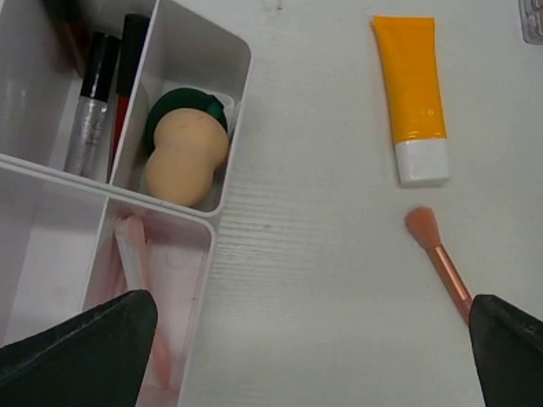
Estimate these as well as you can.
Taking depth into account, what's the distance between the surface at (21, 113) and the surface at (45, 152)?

2.1 inches

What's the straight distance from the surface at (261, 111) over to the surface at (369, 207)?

Just about 3.6 inches.

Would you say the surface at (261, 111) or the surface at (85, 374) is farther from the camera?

I think the surface at (261, 111).

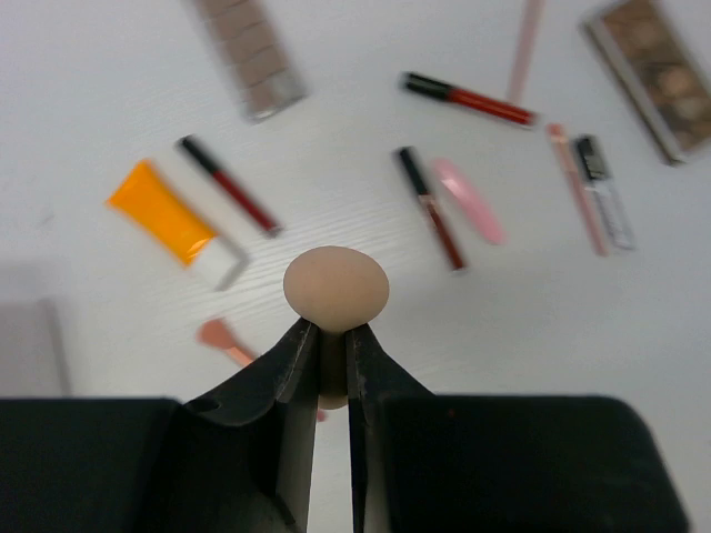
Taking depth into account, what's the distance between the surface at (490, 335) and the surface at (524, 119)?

6.3 inches

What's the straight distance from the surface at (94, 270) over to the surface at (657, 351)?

Just about 17.1 inches.

